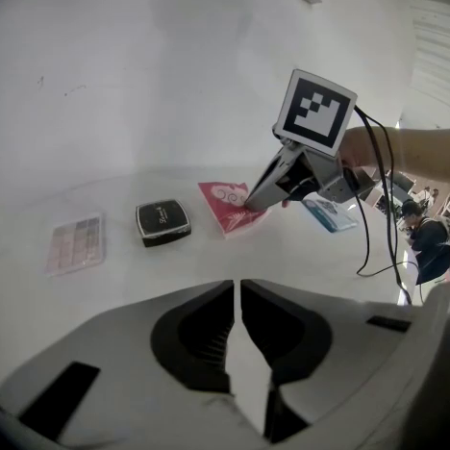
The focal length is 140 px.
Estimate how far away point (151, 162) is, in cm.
29.0
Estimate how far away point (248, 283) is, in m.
0.10
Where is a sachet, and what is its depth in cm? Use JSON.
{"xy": [227, 209], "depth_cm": 21.8}
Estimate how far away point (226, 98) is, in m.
0.28
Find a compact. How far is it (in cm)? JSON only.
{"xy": [163, 221], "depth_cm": 17.9}
